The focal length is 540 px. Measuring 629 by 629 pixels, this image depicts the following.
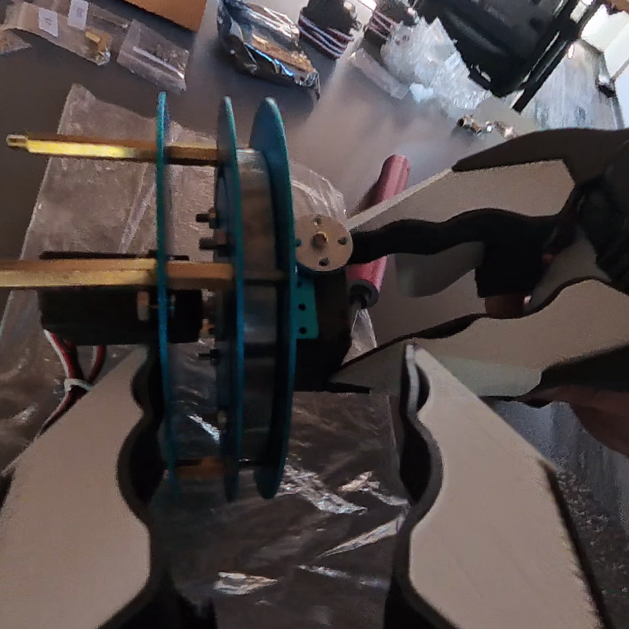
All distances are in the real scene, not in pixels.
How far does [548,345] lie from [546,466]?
87mm

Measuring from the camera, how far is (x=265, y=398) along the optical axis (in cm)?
13.2

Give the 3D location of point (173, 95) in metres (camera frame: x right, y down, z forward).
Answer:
(-0.090, -0.132, 0.368)

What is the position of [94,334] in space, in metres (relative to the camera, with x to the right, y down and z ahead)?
(-0.056, 0.007, 0.138)

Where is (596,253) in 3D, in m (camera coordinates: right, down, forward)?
(0.102, -0.018, 0.208)

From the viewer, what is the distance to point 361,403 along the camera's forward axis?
0.266 meters

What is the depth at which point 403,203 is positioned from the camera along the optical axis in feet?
0.637

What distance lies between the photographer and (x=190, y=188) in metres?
0.304

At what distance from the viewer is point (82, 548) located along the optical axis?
71 millimetres

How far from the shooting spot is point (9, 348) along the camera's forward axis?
200 mm

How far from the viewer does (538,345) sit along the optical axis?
0.170 m

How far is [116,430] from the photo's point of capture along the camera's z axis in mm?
96

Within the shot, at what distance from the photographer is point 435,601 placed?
0.215 ft
